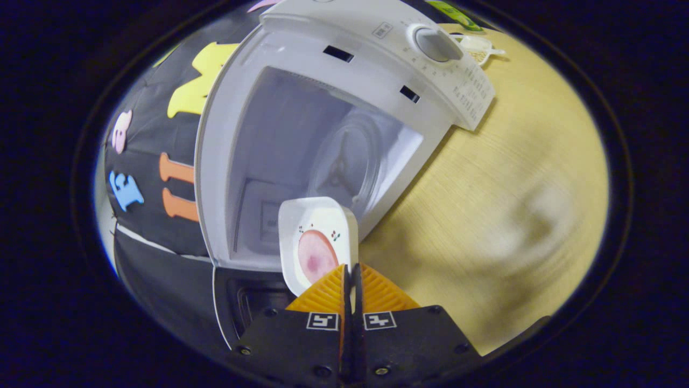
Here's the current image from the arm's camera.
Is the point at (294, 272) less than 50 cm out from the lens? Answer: Yes
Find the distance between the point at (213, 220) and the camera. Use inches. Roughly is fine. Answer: About 5 in
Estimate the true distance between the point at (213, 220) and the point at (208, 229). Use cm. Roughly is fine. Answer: About 2 cm
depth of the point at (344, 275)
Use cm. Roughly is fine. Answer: About 12 cm
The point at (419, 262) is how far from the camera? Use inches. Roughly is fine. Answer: About 7 in
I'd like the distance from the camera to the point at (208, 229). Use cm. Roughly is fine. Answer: About 14 cm
